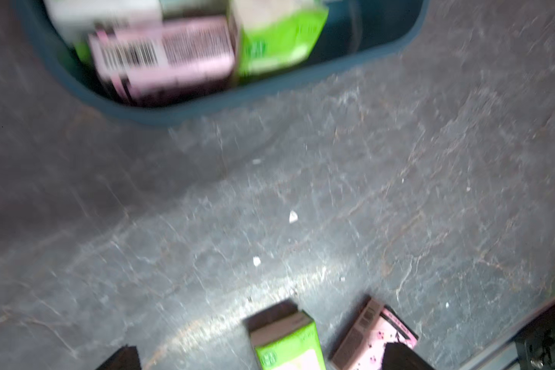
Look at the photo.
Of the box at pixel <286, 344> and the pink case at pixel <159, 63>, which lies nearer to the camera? The pink case
